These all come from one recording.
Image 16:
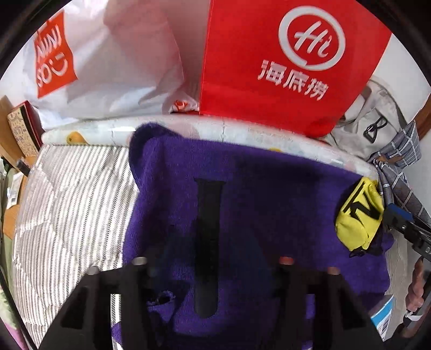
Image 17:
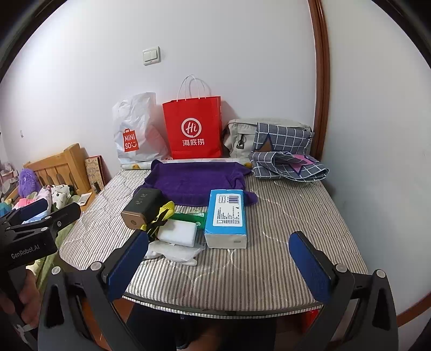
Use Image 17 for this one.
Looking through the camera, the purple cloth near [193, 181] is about 60 cm away.
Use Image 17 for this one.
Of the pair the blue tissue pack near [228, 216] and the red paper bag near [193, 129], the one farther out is the red paper bag.
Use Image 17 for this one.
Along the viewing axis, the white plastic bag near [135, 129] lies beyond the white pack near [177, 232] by 28 cm.
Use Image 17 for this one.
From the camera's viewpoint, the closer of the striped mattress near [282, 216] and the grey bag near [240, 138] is the striped mattress.
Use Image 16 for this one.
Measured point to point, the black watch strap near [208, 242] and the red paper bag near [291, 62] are 22 cm apart.
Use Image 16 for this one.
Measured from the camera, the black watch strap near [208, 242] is 15 cm away.
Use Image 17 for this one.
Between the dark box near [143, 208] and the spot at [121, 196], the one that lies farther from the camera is the spot at [121, 196].
